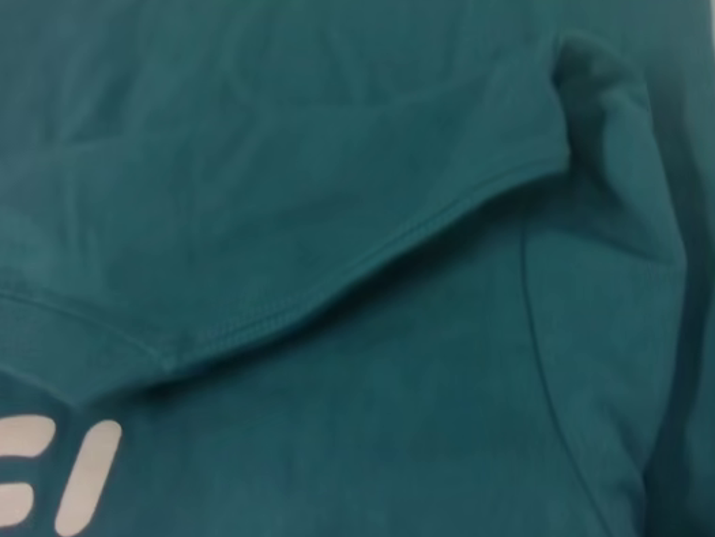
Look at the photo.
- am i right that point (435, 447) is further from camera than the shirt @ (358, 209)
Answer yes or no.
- no
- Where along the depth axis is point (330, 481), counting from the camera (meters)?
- 0.231 meters
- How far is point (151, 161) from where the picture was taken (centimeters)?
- 31.1 centimeters
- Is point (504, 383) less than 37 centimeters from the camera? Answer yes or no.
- yes
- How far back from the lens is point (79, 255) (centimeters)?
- 29.6 centimeters
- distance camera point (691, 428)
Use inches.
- 8.4 inches
